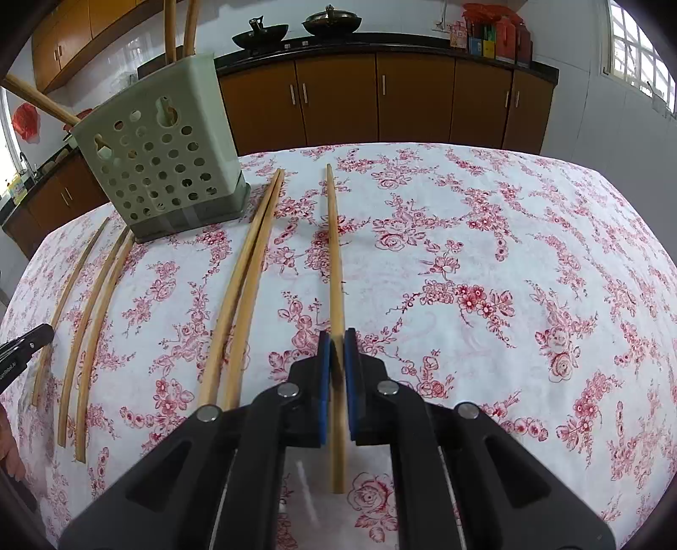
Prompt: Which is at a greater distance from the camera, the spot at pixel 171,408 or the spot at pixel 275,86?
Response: spot at pixel 275,86

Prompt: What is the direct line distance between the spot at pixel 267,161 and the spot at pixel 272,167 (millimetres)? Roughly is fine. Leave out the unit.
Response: 22

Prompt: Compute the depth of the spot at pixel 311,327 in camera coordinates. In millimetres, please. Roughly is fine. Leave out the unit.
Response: 140

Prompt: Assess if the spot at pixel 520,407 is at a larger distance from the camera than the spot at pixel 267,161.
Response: No

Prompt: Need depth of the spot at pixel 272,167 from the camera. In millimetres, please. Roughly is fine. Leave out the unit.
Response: 269

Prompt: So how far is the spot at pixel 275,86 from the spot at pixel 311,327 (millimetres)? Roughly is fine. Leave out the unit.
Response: 1290

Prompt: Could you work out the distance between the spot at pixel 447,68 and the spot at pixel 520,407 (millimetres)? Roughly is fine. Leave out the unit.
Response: 1457

